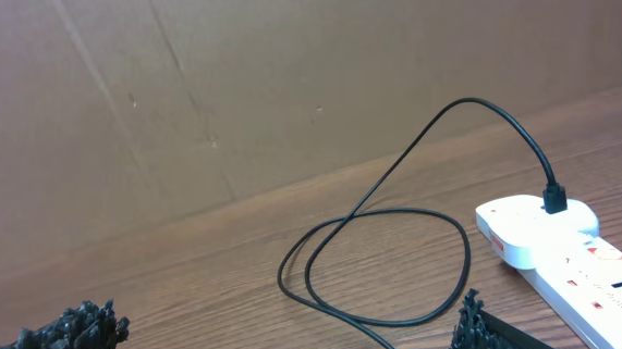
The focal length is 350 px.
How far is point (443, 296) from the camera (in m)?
0.309
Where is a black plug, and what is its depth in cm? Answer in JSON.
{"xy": [555, 194], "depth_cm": 26.8}
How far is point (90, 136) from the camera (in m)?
0.627
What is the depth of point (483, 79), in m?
0.552
